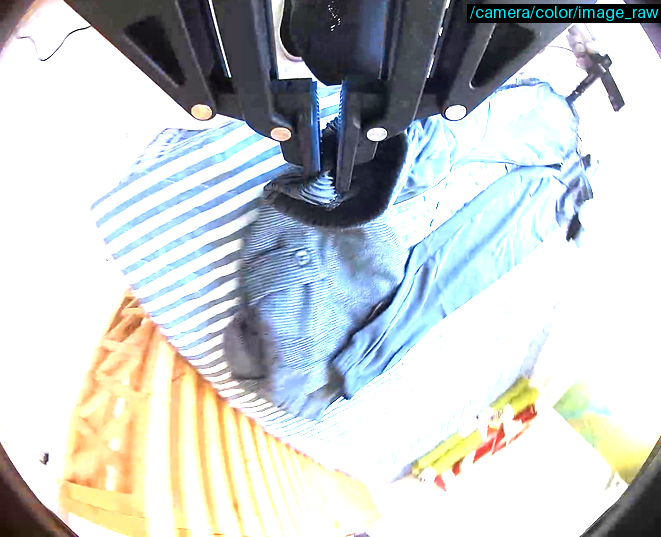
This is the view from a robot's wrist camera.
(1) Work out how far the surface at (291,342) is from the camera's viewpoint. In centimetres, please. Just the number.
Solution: 24.8
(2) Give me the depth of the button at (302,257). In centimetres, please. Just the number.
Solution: 25.0
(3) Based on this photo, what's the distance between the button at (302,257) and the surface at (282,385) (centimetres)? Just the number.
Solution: 14.4
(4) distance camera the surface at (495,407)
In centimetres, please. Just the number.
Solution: 104.2
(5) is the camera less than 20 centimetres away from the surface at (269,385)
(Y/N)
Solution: N
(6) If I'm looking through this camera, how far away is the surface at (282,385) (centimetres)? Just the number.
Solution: 25.2
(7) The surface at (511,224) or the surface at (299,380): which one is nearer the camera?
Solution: surface at (299,380)
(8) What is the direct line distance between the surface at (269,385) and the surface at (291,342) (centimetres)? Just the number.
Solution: 6.5
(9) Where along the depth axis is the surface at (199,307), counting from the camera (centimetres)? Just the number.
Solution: 26.8
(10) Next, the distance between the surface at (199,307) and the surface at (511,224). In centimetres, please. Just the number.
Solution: 55.3
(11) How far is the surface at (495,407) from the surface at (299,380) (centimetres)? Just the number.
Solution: 147.9
